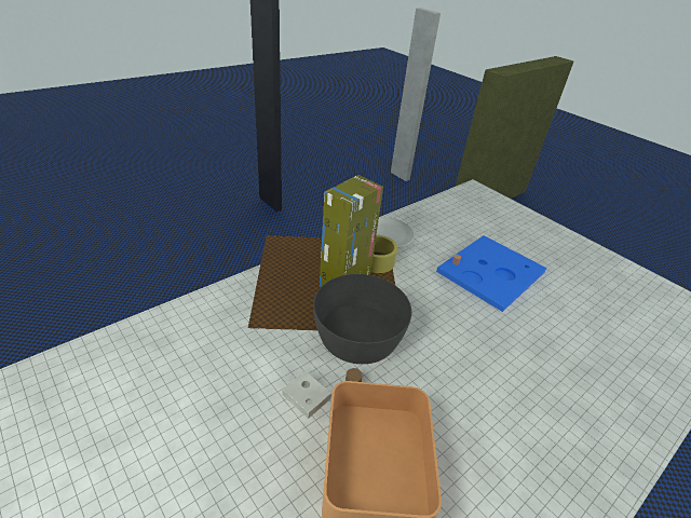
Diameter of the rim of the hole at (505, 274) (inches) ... 2.0
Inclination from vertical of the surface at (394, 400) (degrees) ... 0
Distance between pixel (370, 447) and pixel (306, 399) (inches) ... 5.2
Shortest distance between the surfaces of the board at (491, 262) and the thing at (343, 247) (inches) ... 6.7
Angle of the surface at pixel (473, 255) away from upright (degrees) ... 89
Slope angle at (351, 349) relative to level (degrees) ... 81
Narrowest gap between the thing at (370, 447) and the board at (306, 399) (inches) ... 0.7
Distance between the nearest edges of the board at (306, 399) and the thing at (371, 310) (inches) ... 2.6
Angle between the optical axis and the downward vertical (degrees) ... 52
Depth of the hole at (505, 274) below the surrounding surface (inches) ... 0.3
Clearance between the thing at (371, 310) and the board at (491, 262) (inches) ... 7.9
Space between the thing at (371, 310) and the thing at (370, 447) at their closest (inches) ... 3.0
